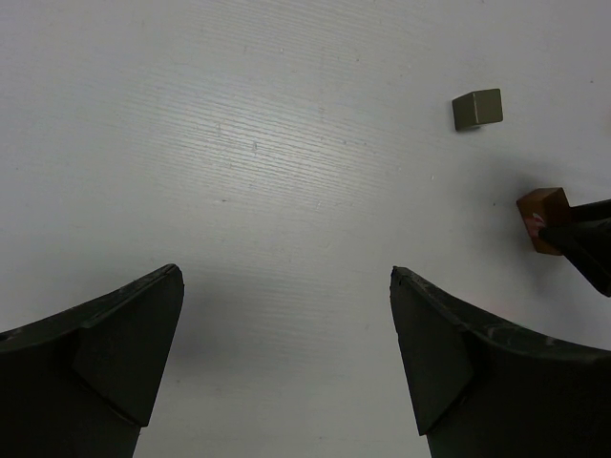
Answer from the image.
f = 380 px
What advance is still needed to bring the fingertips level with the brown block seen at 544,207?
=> Depth-wise, along the approach, the brown block seen at 544,207 lies in front of the fingers by 15.9 cm.
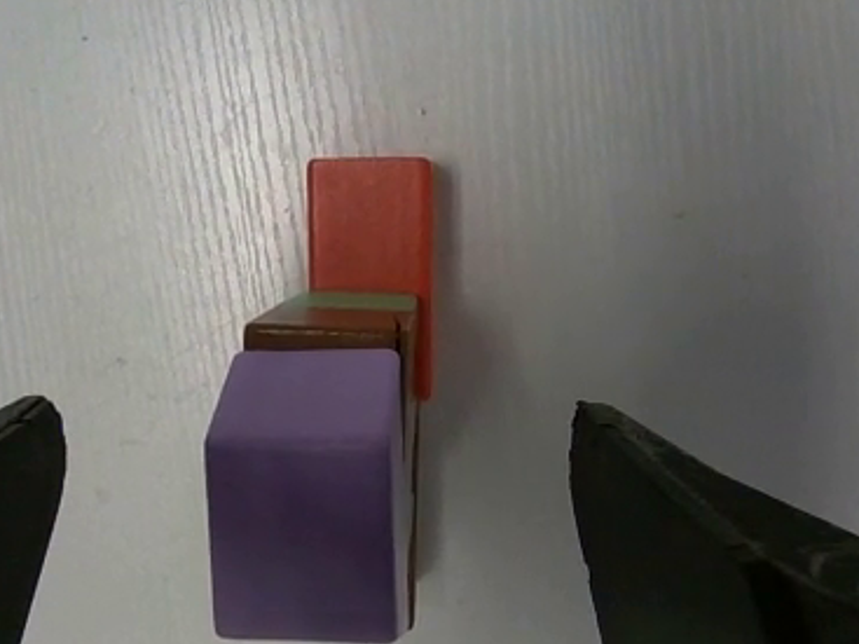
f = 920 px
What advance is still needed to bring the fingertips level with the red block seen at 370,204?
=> Depth-wise, along the approach, the red block seen at 370,204 lies in front of the fingers by 8.0 cm.
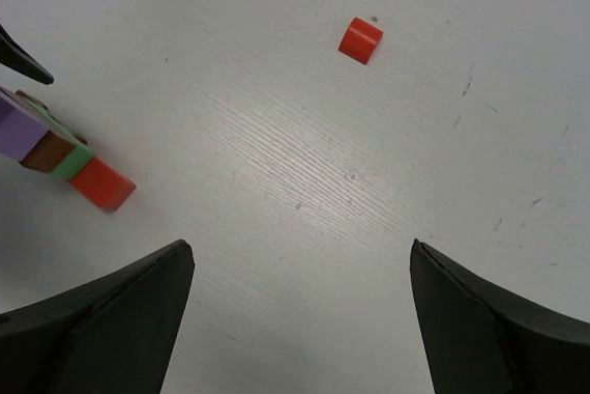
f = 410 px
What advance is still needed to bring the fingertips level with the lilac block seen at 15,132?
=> Depth-wise, along the approach, the lilac block seen at 15,132 lies in front of the fingers by 11.7 cm.
